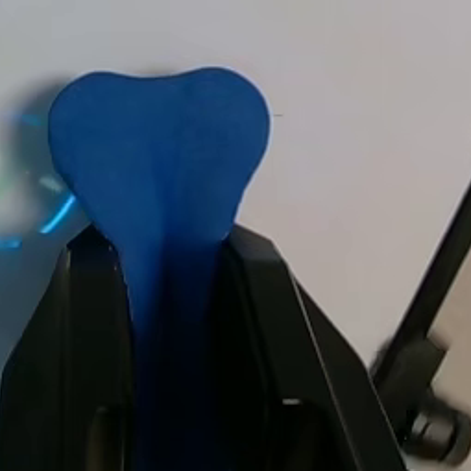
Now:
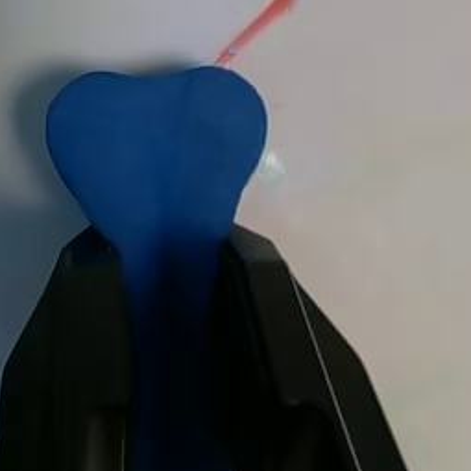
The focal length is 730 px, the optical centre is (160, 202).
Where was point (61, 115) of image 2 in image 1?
on the gripper
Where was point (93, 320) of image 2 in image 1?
on the gripper
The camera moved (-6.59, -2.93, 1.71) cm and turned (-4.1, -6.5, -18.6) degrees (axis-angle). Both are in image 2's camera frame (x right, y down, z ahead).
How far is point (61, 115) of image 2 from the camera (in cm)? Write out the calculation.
Same point in image 1: it moves with the camera, so can't triangulate
Estimated depth ≈ 12.1 cm
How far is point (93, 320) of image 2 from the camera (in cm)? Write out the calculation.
Same point in image 1: it moves with the camera, so can't triangulate
Estimated depth ≈ 9.7 cm
